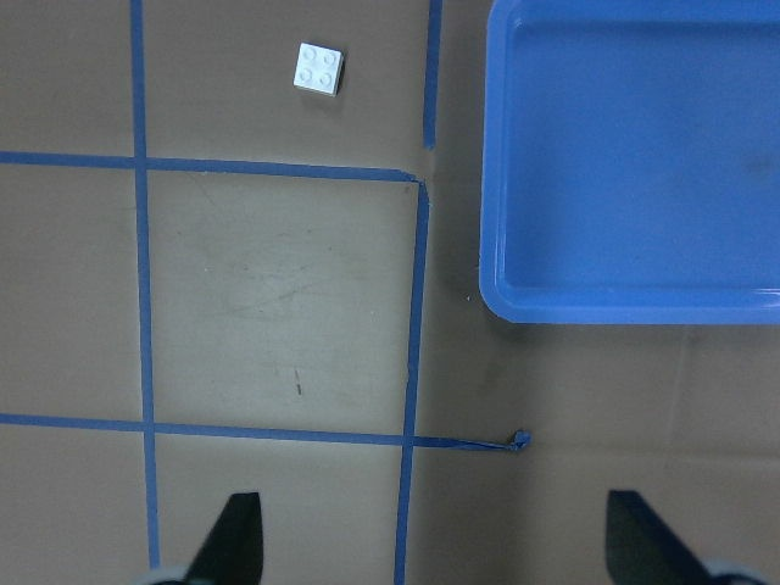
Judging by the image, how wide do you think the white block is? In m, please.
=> 0.035 m
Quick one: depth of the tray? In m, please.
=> 0.466 m
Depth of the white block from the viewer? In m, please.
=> 0.449 m
